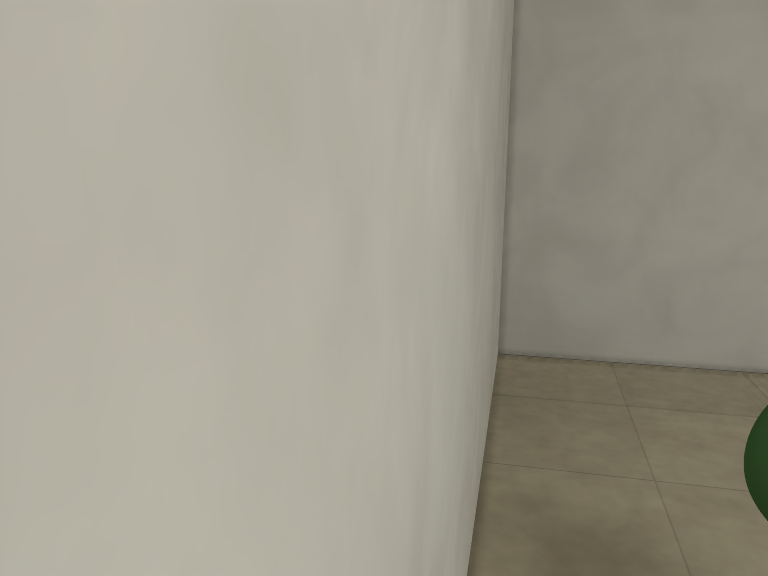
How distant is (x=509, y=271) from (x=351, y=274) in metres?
2.829

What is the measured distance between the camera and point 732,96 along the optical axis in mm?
2718

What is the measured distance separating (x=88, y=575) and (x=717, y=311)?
323.3 centimetres

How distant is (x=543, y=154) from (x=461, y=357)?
2102 mm

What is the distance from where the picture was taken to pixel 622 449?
2225 millimetres

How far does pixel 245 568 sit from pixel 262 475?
0.107ft

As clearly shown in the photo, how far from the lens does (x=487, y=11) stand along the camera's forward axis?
1.254m

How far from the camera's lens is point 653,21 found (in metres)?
2.720

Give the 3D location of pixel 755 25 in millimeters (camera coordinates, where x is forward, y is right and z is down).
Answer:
(2641, 1574, -1112)

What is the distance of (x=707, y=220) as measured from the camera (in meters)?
2.852

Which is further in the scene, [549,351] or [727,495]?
[549,351]

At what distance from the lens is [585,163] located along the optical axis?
2.912 m

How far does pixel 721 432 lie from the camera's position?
7.728ft

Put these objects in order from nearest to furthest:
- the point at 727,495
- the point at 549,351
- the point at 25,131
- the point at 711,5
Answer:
the point at 25,131, the point at 727,495, the point at 711,5, the point at 549,351

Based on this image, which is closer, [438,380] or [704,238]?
[438,380]

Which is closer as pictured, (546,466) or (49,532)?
(49,532)

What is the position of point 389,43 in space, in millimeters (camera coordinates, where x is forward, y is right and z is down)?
(411, 4, -161)

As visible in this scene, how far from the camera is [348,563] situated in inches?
14.81

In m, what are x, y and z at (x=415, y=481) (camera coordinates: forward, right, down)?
(0.627, 0.032, 0.195)

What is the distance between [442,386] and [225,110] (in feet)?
2.175

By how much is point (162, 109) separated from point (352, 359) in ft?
0.726

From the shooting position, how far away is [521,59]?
2.871 meters

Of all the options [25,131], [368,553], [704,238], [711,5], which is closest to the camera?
[25,131]
